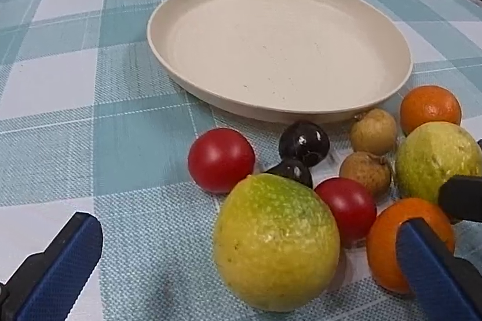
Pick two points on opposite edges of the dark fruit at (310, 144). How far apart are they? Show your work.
True size ≈ 2.6 cm
Edges: (282, 135), (328, 151)
Size in pixels = √((328 - 282)² + (151 - 135)²) = 49 px
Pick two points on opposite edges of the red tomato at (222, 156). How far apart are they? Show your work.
True size ≈ 3.2 cm
Edges: (194, 180), (246, 138)
Size in pixels = √((246 - 194)² + (180 - 138)²) = 67 px
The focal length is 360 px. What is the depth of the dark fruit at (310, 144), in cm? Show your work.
Distance = focal length × true size / size in pixels = 360 × 2.6 / 49 = 19.1 cm
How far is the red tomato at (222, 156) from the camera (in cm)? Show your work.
Distance = focal length × true size / size in pixels = 360 × 3.2 / 67 = 17.2 cm
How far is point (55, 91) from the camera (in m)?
0.226
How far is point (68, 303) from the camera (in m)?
0.079
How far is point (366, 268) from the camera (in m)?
0.148
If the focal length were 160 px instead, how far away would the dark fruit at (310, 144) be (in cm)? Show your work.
Distance = focal length × true size / size in pixels = 160 × 2.6 / 49 = 8.5 cm
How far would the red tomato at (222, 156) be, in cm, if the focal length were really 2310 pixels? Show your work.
Distance = focal length × true size / size in pixels = 2310 × 3.2 / 67 = 110.3 cm
